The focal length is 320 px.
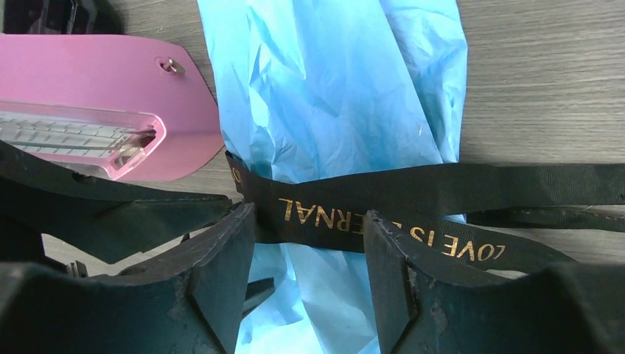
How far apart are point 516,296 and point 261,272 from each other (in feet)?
0.501

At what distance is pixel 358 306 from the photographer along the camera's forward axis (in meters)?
0.138

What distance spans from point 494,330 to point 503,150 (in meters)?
0.193

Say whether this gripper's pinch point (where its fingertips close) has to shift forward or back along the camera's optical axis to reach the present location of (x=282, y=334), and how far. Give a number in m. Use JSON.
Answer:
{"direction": "forward", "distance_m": 0.027}

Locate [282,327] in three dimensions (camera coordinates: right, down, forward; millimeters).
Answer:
(-18, 83, 177)

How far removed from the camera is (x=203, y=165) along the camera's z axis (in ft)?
1.003

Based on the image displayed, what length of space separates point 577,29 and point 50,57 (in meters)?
0.316

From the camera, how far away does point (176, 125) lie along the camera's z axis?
0.242 metres

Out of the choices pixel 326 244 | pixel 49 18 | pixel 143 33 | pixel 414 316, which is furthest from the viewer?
pixel 143 33

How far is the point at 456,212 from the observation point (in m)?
0.151

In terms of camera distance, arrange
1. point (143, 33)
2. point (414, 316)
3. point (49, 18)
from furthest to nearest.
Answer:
1. point (143, 33)
2. point (49, 18)
3. point (414, 316)

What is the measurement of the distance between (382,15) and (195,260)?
131 mm

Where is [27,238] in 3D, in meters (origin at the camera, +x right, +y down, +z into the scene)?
(-0.117, 0.025, 0.129)

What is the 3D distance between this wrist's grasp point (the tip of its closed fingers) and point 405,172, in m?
0.048

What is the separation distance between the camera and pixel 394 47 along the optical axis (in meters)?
0.147

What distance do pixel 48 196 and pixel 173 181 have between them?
20.2 cm

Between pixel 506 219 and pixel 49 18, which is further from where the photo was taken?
pixel 49 18

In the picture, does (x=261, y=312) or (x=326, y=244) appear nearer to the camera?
(x=326, y=244)

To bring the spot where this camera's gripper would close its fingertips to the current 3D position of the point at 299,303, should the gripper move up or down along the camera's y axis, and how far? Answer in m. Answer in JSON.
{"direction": "down", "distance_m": 0.052}

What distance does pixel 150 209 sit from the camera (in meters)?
0.162

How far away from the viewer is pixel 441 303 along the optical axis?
0.060m

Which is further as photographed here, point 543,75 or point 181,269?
point 543,75

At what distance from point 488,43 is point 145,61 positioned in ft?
0.815

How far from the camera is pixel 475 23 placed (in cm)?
20.5

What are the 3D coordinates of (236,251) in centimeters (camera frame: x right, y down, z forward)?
(-2.8, 2.7, 11.7)

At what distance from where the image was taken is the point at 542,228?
0.207 metres

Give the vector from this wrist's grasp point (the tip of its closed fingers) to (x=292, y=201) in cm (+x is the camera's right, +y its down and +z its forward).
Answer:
(-0.6, -0.7, -1.2)
